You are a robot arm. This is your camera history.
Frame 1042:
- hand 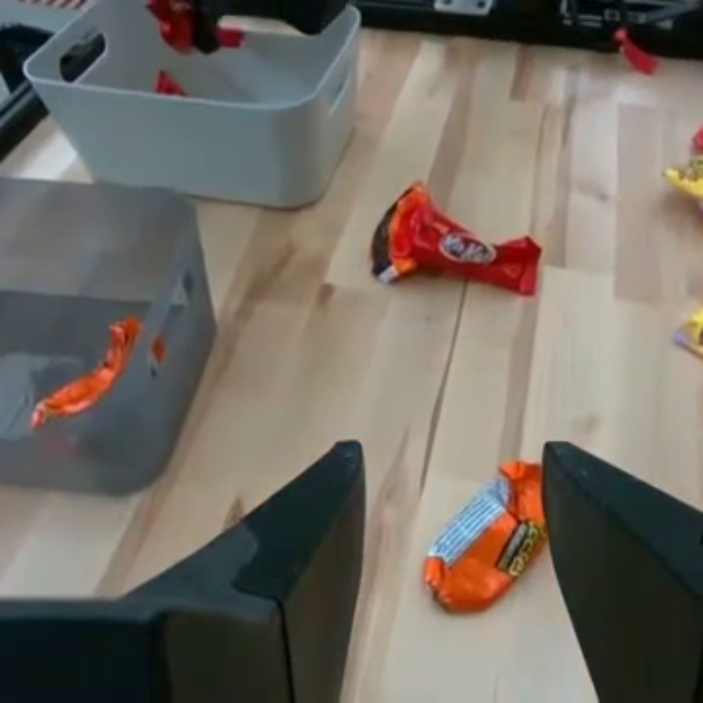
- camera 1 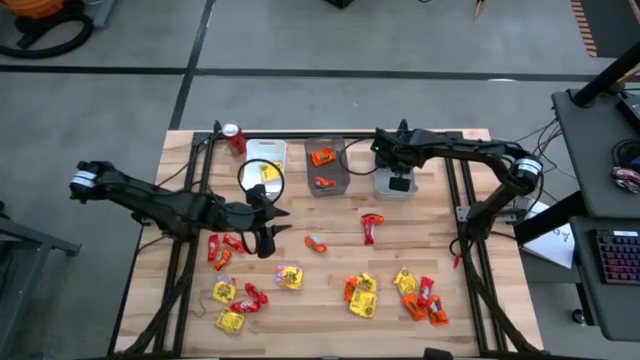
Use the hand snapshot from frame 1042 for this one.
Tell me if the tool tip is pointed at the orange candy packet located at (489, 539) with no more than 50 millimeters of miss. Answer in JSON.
{"answer": false}
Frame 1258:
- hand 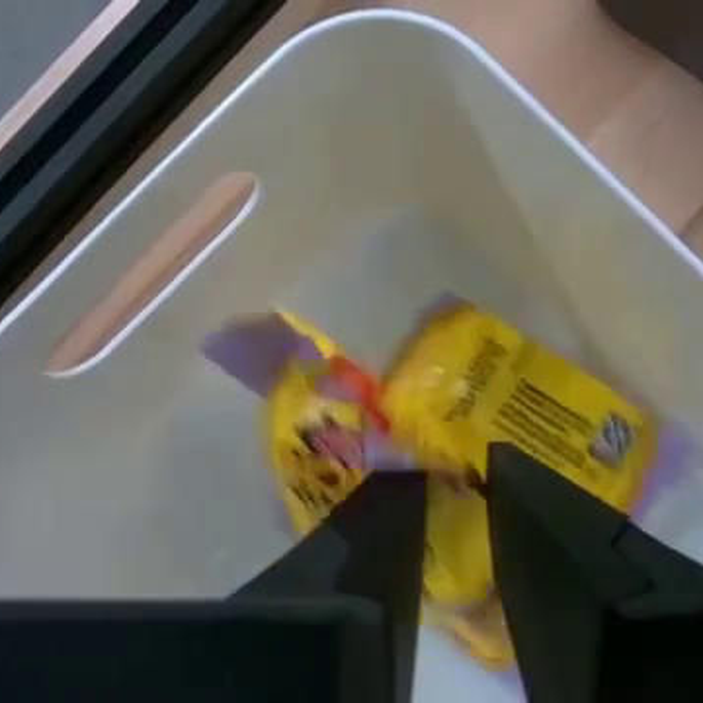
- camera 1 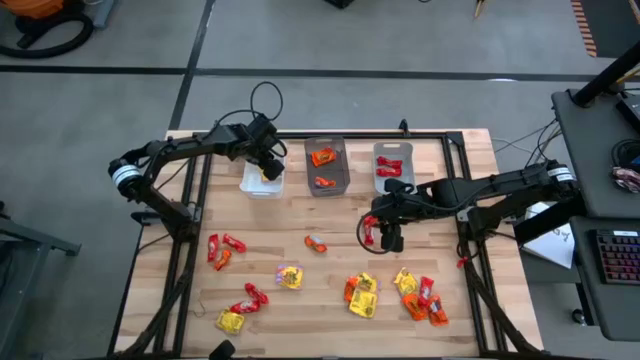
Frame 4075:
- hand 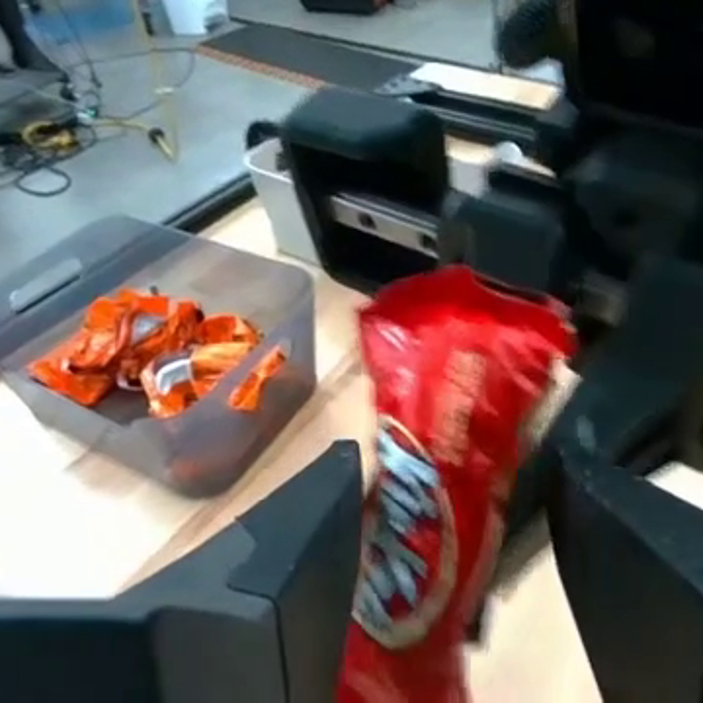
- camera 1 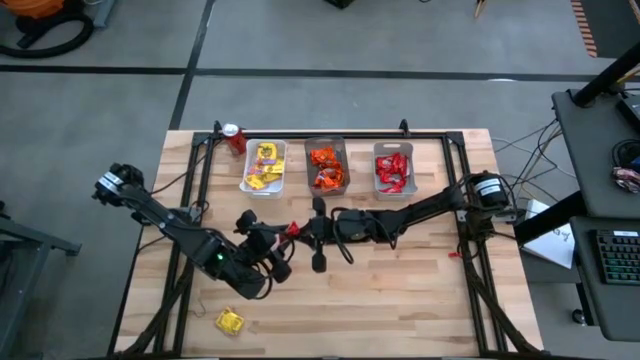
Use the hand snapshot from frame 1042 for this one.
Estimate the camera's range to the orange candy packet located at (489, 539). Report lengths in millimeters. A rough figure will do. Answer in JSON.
{"answer_mm": 274}
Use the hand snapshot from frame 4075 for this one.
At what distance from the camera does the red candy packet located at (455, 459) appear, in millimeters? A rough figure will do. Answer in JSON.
{"answer_mm": 97}
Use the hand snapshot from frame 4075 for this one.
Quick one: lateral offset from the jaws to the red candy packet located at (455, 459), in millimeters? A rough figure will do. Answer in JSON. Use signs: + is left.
{"left_mm": 1}
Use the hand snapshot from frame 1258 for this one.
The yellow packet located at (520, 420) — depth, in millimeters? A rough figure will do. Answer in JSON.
{"answer_mm": 163}
